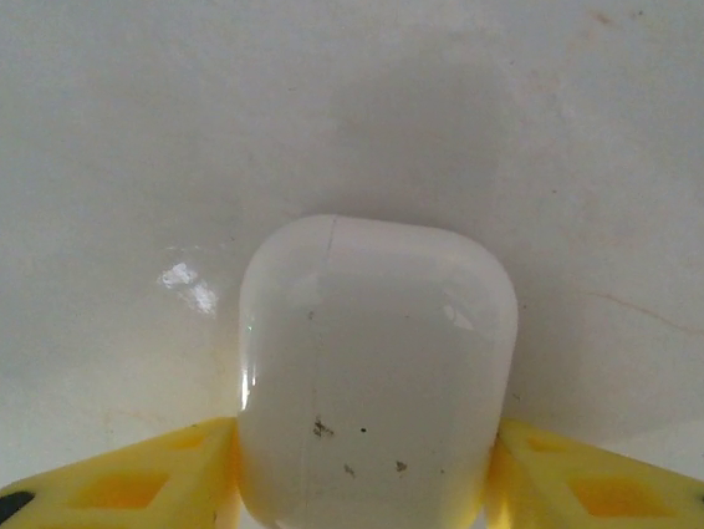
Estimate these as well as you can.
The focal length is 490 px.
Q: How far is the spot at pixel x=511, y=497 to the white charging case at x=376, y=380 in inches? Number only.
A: 1.1
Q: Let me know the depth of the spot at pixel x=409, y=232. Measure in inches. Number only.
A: 3.1
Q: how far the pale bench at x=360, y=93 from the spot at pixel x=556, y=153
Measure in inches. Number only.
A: 1.3
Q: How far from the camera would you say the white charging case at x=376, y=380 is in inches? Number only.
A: 3.0
